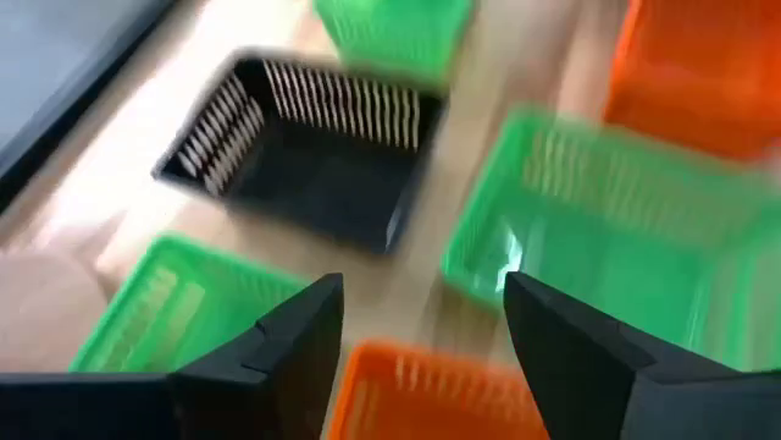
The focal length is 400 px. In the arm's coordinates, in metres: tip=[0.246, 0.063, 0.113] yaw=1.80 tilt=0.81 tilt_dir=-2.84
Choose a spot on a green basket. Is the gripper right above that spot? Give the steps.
Green basket: pixel (638, 225)
Where the gripper would land: (431, 358)
Gap right in the image: about 0.138 m
Gap up in the image: about 0.079 m
Image right, in the arm's axes = (cos(yaw), sin(yaw)) = (cos(1.80), sin(1.80)) = (-0.227, 0.974)
Image up, in the arm's axes = (-sin(yaw), cos(yaw)) = (-0.974, -0.227)
Move = gap right * image right + gap up * image up = 0.138 * (-0.227, 0.974) + 0.079 * (-0.974, -0.227) = (-0.108, 0.116) m
Goal = tip + move = (0.246, 0.063) + (-0.108, 0.116) = (0.138, 0.179) m
Distance to move = sqrt((-0.108)^2 + 0.116^2) = 0.158 m
Lined up (within 0.02 m)? 0.158 >= 0.02, so no
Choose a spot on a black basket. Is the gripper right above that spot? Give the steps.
Black basket: pixel (302, 146)
Where the gripper would land: (431, 358)
Gap right in the image: about -0.090 m
Gap up in the image: about 0.155 m
Image right, in the arm's axes = (cos(yaw), sin(yaw)) = (cos(1.80), sin(1.80)) = (-0.227, 0.974)
Image up, in the arm's axes = (-sin(yaw), cos(yaw)) = (-0.974, -0.227)
Move = gap right * image right + gap up * image up = -0.090 * (-0.227, 0.974) + 0.155 * (-0.974, -0.227) = (-0.131, -0.123) m
Goal = tip + move = (0.246, 0.063) + (-0.131, -0.123) = (0.115, -0.060) m
Distance to move = sqrt((-0.131)^2 + (-0.123)^2) = 0.180 m
Lined up (within 0.02 m)? 0.180 >= 0.02, so no
